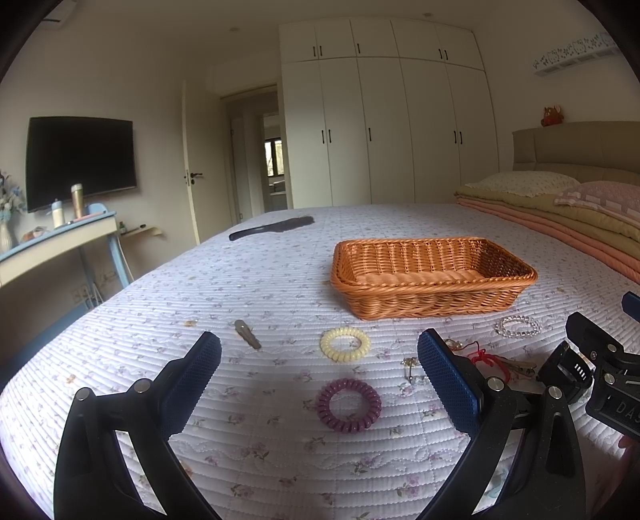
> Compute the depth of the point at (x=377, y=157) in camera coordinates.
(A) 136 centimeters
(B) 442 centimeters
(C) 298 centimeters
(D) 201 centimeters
(D) 201 centimeters
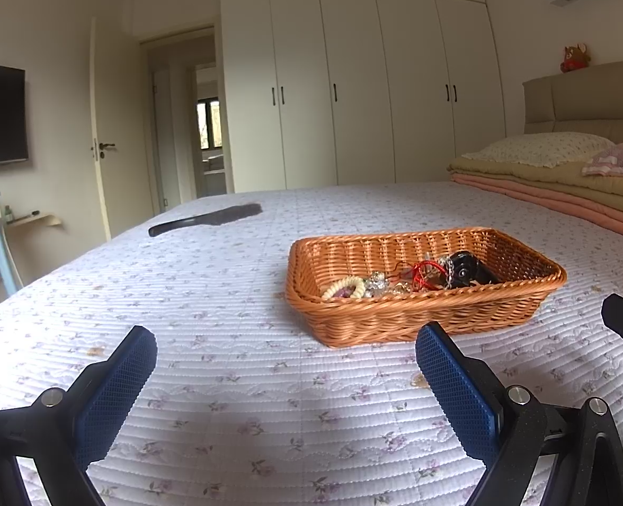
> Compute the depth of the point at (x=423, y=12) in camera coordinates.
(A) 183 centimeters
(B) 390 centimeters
(A) 183 centimeters
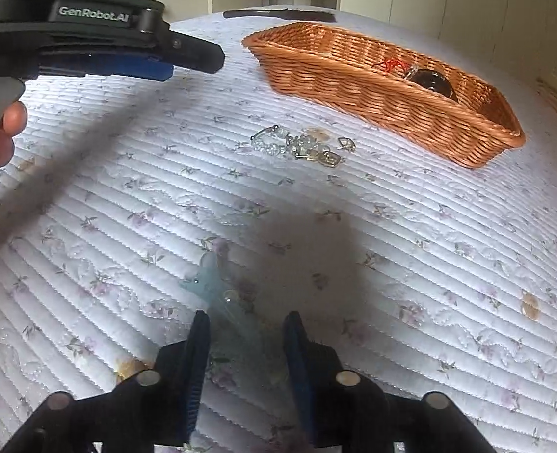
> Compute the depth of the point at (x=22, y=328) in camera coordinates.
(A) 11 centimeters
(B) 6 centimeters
(A) 11 centimeters
